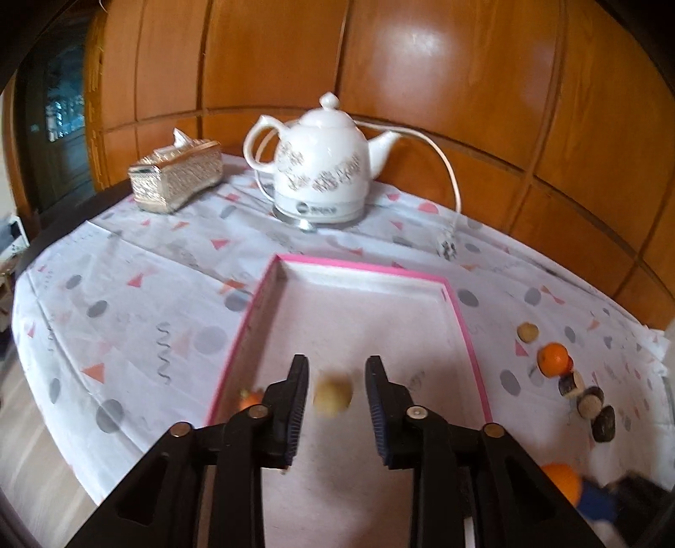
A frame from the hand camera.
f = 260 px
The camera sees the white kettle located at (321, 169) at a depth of 12.3 inches.
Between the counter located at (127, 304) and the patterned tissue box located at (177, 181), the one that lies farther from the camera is the patterned tissue box.
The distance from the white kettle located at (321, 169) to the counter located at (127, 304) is 11.5 inches.
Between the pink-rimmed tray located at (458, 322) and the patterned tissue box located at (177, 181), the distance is 18.7 inches.
